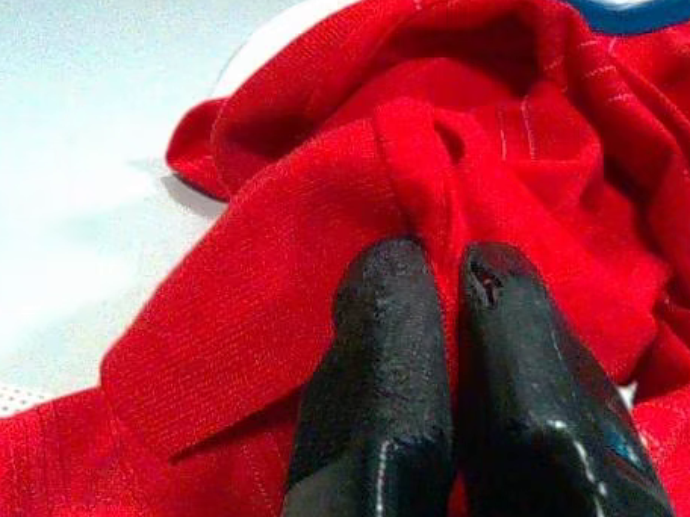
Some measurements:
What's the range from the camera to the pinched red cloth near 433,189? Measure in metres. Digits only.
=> 0.096
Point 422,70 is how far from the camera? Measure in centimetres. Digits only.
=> 15.3
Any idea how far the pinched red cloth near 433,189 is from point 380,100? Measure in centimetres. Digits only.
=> 6.5
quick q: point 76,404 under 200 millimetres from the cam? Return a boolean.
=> True
